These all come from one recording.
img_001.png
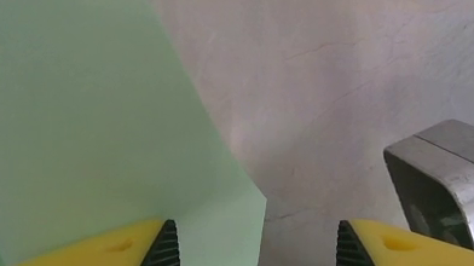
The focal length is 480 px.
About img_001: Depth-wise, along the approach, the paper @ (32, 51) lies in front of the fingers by 2 cm.
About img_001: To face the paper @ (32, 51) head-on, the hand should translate 4 cm to the left and 3 cm up.
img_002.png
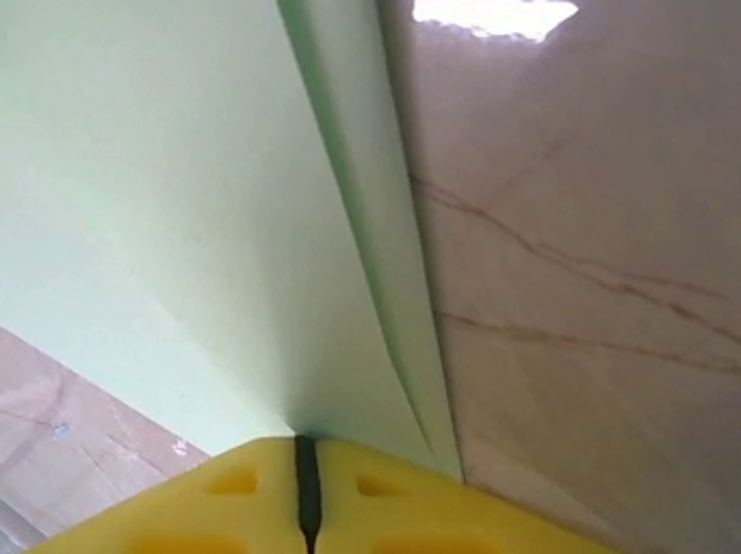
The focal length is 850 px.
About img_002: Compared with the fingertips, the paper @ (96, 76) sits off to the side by 2 cm to the left.
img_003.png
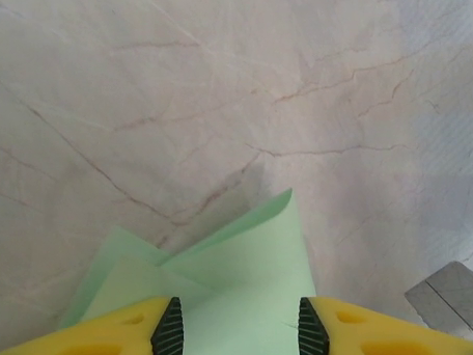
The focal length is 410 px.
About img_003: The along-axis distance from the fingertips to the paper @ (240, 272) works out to 2 cm.
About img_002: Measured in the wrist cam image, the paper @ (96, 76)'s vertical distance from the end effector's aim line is 4 cm up.
